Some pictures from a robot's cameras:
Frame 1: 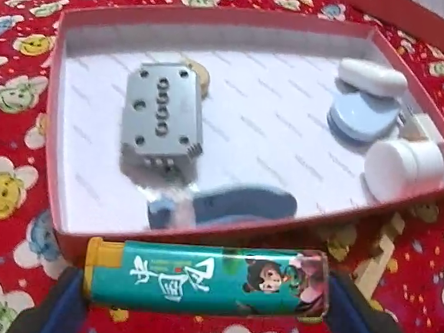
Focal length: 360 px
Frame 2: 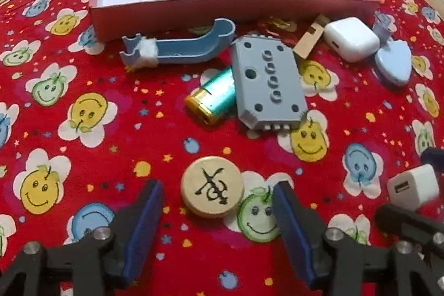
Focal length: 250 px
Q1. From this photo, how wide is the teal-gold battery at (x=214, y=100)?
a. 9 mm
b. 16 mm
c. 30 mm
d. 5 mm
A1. c

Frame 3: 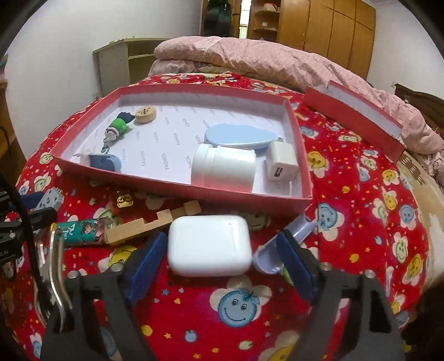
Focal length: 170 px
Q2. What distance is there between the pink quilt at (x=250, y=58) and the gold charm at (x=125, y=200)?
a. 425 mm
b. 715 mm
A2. b

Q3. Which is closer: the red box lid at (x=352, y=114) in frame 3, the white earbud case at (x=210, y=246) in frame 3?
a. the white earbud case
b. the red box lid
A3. a

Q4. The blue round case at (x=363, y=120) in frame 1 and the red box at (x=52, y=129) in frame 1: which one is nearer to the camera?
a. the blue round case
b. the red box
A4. b

